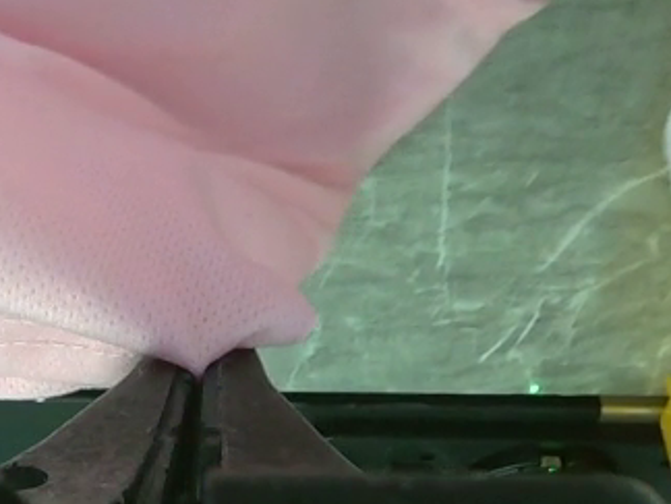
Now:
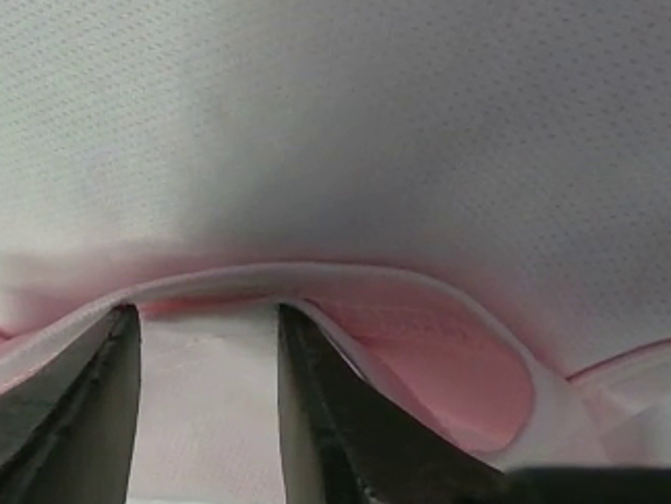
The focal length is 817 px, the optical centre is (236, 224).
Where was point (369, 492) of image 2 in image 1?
on the gripper
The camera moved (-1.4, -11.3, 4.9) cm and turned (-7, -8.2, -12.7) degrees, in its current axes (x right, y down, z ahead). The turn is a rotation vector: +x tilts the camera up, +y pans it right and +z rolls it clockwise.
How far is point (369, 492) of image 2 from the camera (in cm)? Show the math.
Same point in image 1: it moves with the camera, so can't triangulate
Depth ≈ 6.6 cm
